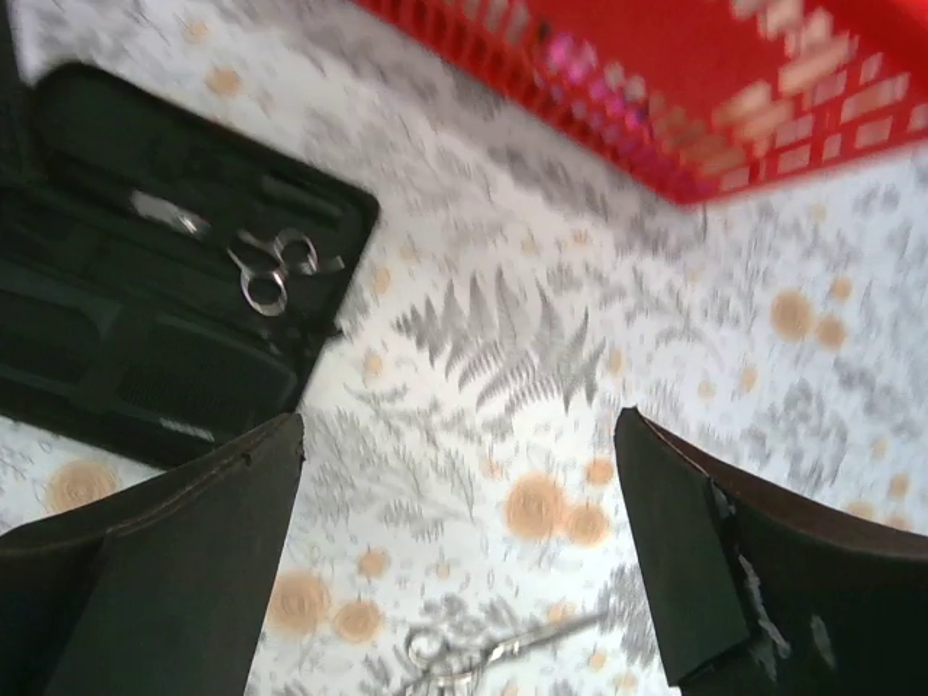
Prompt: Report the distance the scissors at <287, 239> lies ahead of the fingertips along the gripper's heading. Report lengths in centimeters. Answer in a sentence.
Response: The gripper's remaining advance to be level with the scissors at <287, 239> is 21.1 centimetres.

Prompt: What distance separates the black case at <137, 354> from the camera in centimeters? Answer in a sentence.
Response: Seen from the camera, the black case at <137, 354> lies at a depth of 34.1 centimetres.

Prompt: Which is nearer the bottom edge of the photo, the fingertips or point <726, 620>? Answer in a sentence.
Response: Point <726, 620> is closer to the bottom edge than the fingertips.

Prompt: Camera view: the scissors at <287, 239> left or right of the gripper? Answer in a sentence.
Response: With the gripper as reference, the scissors at <287, 239> sits to the left.

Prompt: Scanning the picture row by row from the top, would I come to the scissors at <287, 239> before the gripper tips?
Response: Yes.

